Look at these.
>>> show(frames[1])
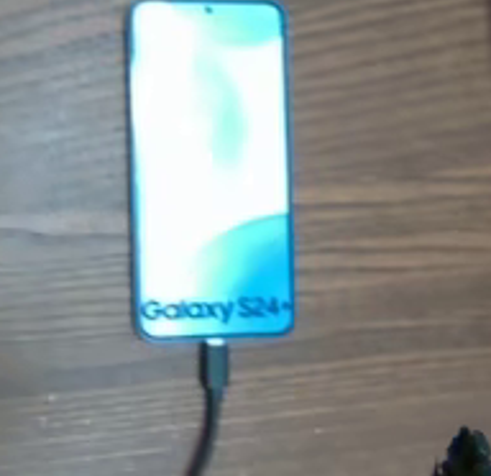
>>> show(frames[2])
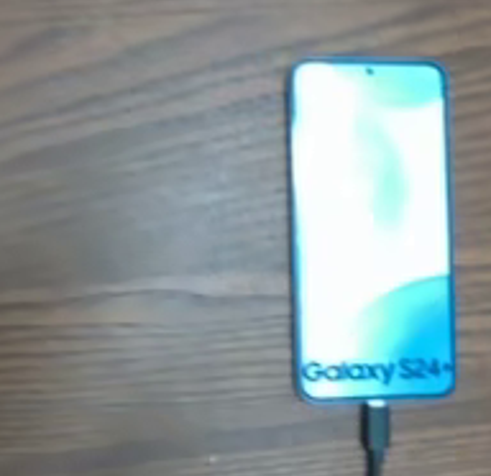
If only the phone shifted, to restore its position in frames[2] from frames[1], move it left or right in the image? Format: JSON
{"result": "right"}
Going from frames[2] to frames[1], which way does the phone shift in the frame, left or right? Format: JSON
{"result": "left"}
